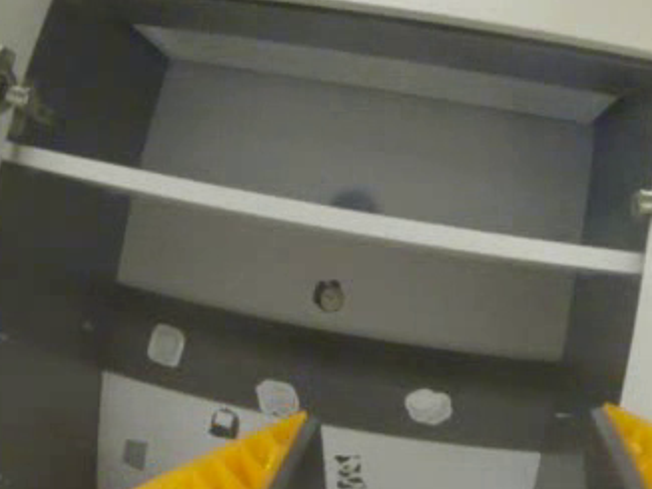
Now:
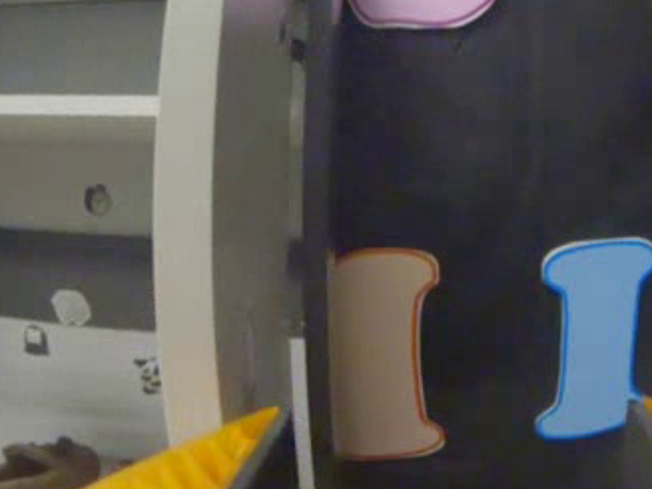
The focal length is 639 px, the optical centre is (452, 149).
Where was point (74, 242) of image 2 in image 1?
[287, 332]
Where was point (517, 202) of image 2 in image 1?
out of view
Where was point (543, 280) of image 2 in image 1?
out of view
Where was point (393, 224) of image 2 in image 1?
hidden
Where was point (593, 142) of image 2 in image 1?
out of view
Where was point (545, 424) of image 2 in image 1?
out of view
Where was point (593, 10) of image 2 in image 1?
out of view
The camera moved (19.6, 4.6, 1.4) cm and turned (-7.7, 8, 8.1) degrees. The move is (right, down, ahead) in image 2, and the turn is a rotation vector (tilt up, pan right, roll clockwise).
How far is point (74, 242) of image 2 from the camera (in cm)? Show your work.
Match in image 1: (287, 332)
Lens distortion: too large to triangulate
Estimated depth ≈ 62.6 cm
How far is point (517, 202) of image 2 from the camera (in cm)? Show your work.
Match in image 1: out of view, so can't triangulate
Estimated depth ≈ 74.8 cm
